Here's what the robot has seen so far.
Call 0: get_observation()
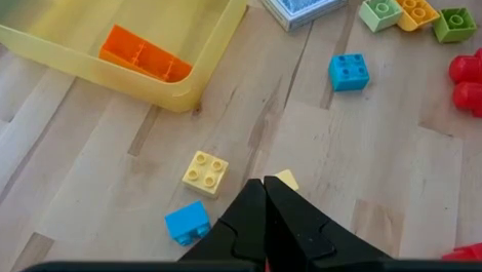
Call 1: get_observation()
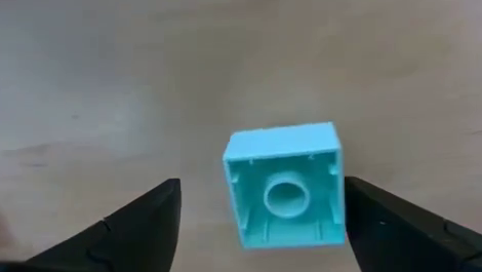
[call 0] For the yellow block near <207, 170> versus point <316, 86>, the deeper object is point <316, 86>.
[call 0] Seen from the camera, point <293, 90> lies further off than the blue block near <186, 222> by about 8.8 centimetres.
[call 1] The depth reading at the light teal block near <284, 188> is 9.8 centimetres.
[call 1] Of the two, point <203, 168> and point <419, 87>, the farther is point <203, 168>.
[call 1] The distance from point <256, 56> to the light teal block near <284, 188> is 4.2 centimetres.
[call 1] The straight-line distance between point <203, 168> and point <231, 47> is 4.6 centimetres.
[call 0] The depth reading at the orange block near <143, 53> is 31.2 centimetres.
